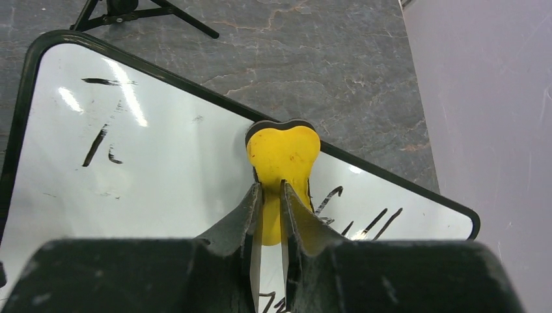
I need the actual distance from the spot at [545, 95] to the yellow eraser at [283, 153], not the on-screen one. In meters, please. 0.406 metres
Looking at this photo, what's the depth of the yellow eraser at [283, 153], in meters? 0.141 metres
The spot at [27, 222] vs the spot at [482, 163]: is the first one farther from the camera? no
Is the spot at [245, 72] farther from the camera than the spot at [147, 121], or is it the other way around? the spot at [245, 72]
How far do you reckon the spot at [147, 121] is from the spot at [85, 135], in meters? 0.032 metres
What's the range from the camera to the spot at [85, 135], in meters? 0.144 metres
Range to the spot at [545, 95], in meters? 0.353 metres
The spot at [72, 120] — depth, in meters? 0.140 metres
